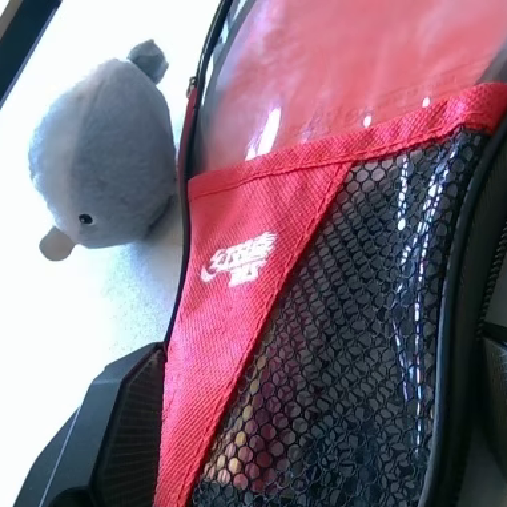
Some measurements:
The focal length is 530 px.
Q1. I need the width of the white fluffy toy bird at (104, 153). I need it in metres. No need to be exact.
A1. 0.06 m

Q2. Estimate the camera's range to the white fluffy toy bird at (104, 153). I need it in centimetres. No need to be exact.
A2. 21 cm

